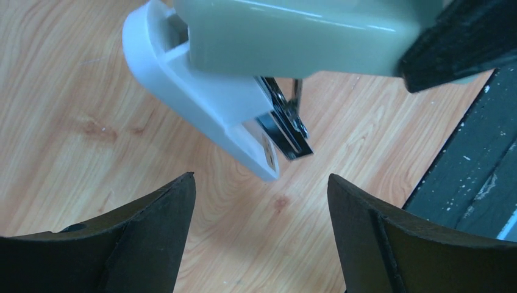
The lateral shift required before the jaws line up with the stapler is one centimetre to the left.
